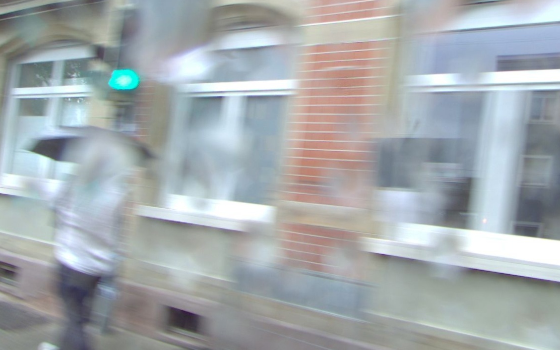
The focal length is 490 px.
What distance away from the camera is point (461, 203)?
4469 millimetres

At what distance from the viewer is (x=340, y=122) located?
13.8ft

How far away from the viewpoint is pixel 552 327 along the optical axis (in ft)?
10.3

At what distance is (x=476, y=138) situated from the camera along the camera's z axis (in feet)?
26.9

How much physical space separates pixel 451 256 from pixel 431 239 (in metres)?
0.36

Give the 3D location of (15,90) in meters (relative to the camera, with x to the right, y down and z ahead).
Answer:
(-3.78, -1.14, 7.43)

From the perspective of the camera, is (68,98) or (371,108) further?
(68,98)

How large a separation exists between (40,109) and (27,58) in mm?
785

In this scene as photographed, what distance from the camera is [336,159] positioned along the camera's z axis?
4.14 m

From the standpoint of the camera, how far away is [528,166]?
7.65m

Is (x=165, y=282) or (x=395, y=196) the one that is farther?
(x=165, y=282)

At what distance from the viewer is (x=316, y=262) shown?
4.10 metres

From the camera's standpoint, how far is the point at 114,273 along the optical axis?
12.0ft

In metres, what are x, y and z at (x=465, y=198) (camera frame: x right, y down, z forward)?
(1.73, 0.21, 4.46)

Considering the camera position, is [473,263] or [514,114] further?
[514,114]

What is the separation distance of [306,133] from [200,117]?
200cm

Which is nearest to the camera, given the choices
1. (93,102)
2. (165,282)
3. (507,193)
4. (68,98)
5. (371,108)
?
(507,193)

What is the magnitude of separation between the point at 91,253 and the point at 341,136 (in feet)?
6.96

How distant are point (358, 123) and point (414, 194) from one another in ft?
3.35

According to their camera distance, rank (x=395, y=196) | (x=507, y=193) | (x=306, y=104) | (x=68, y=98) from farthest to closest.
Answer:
(x=68, y=98)
(x=306, y=104)
(x=507, y=193)
(x=395, y=196)

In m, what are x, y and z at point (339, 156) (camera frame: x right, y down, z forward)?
(0.51, -0.14, 4.18)

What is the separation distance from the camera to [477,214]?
4.45 m

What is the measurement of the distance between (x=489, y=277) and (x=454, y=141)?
12.4 feet
